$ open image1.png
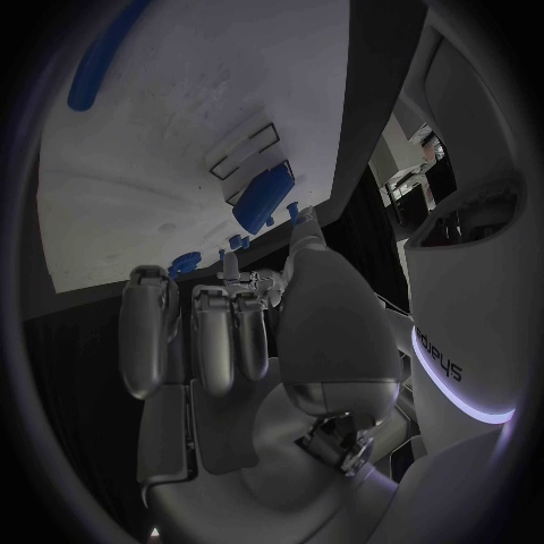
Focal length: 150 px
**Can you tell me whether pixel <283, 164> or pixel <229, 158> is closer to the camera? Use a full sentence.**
Between pixel <229, 158> and pixel <283, 164>, the nearer to the camera turns out to be pixel <229, 158>.

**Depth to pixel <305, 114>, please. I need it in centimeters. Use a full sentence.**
Pixel <305, 114> appears at a camera distance of 10 centimetres.

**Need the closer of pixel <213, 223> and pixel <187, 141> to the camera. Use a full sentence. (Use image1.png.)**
Comparing how far pixel <213, 223> and pixel <187, 141> are from the camera, the nearer is pixel <187, 141>.

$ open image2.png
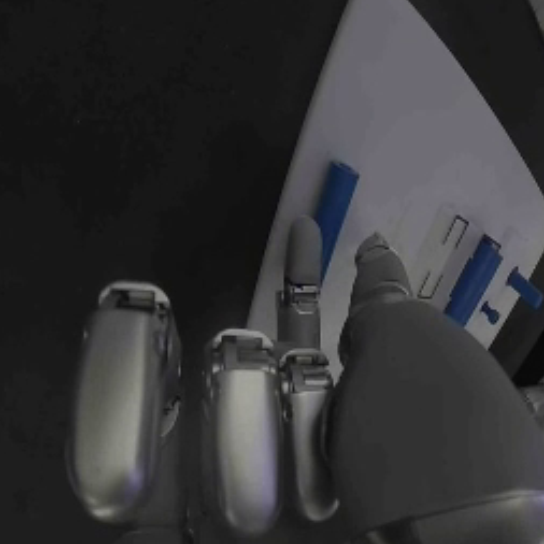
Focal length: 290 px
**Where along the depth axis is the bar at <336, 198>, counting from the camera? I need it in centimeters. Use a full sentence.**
The camera sees the bar at <336, 198> at a depth of 13 centimetres.

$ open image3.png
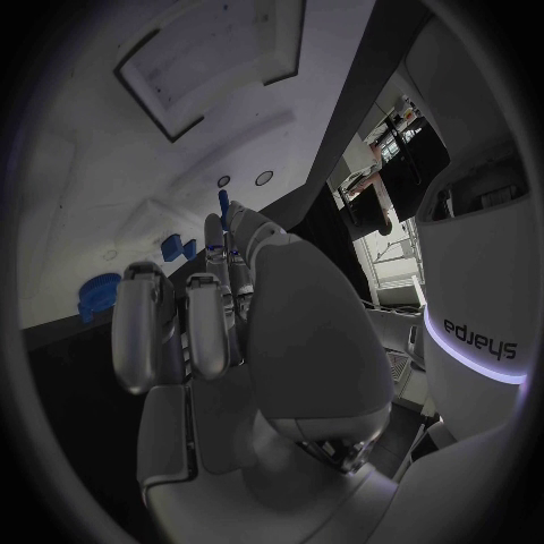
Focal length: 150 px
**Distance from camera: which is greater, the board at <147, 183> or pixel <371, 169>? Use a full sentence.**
Given the board at <147, 183> and pixel <371, 169>, the farther one from the lens is pixel <371, 169>.

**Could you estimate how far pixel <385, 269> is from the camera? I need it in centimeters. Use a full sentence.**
From where the picture was taken, pixel <385, 269> is about 321 centimetres away.

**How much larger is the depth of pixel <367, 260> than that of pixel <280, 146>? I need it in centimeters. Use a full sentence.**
The additional distance from the camera to pixel <367, 260>, beyond pixel <280, 146>, is 332 centimetres.

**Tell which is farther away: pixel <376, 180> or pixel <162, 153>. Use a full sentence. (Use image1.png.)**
Of pixel <376, 180> and pixel <162, 153>, the more distant from the viewpoint is pixel <376, 180>.

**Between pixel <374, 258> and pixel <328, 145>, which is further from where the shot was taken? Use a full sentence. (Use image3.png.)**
As for pixel <328, 145> and pixel <374, 258>, the farther away is pixel <374, 258>.

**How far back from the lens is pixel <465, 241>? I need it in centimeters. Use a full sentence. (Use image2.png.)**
Relative to the camera, pixel <465, 241> sits at a depth of 18 centimetres.

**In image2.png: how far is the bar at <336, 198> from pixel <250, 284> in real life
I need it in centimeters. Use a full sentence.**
The Euclidean distance from pixel <250, 284> to the bar at <336, 198> measures 6 centimetres.

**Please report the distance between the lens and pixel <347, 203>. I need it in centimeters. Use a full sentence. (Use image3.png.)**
The camera depth at pixel <347, 203> is 129 centimetres.

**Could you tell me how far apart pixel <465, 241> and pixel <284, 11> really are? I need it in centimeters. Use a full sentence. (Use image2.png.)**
The distance from pixel <465, 241> to pixel <284, 11> is 17 centimetres.

